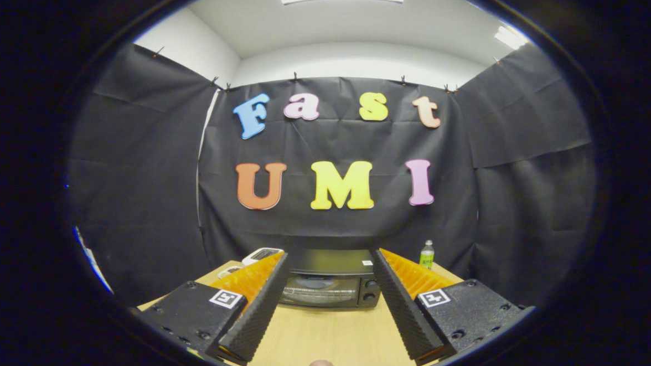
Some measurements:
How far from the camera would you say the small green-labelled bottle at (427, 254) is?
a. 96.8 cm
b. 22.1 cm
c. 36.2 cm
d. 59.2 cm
d
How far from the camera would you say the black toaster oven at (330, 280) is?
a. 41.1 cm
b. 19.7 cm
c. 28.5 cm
a
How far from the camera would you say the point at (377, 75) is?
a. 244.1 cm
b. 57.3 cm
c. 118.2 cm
c
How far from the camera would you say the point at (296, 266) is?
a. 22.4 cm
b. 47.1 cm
b
